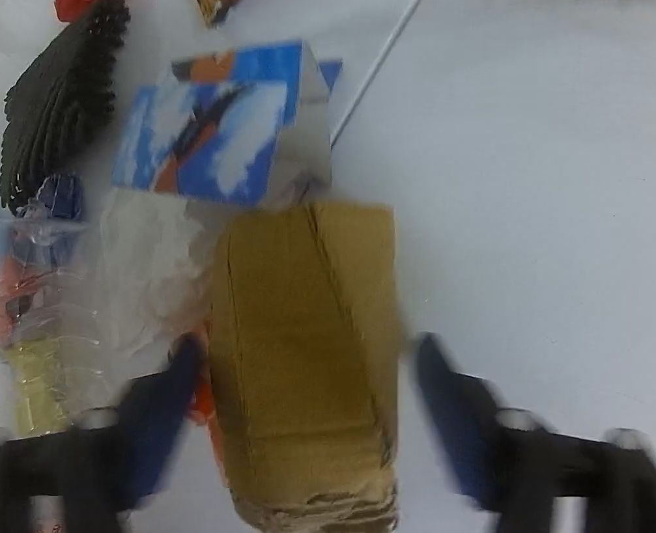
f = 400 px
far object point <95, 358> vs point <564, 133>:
point <95, 358>
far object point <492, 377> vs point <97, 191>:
point <97, 191>
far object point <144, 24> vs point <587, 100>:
point <144, 24>
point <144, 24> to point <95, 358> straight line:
0.192 m
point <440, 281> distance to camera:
0.128 m
